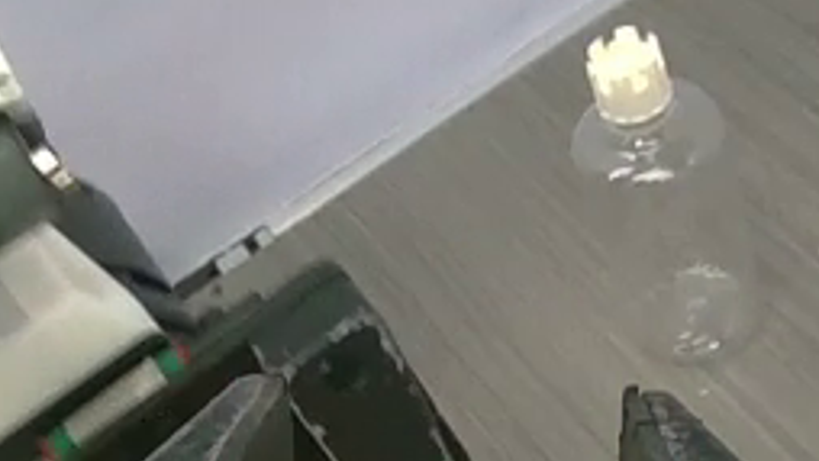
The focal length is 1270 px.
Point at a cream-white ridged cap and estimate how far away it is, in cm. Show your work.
Position in the image: (627, 66)
Opposite edges: (614, 29), (642, 121)
Size in the image = √((642 − 614)² + (121 − 29)²) = 96 px
Real size ≈ 4.0 cm
Distance = focal length × real size ÷ size in the image = 1270 × 4.0 ÷ 96 = 52.9 cm
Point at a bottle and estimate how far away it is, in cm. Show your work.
Position in the image: (649, 140)
Opposite edges: (605, 213), (733, 170)
Size in the image = √((733 − 605)² + (213 − 170)²) = 135 px
Real size ≈ 6.2 cm
Distance = focal length × real size ÷ size in the image = 1270 × 6.2 ÷ 135 = 58.3 cm
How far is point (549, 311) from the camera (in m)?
0.688
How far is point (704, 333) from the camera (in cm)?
64.4
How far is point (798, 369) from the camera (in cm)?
61.8
